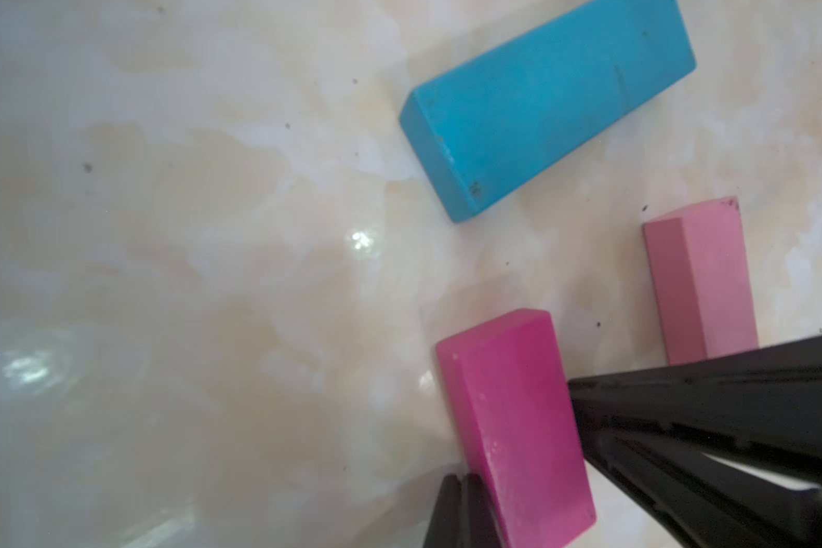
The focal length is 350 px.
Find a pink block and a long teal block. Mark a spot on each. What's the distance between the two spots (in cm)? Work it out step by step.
Pink block: pixel (694, 239), depth ≈ 10.7 cm
Long teal block: pixel (500, 116), depth ≈ 8.3 cm
Difference across the image ≈ 6.7 cm
Depth difference = 10.7 - 8.3 = 2.4 cm
Distance = √(difference across the image² + depth difference²) = √(6.7² + 2.4²) = 7.1 cm
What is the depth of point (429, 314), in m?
0.09
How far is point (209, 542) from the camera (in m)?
0.08
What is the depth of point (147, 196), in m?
0.07
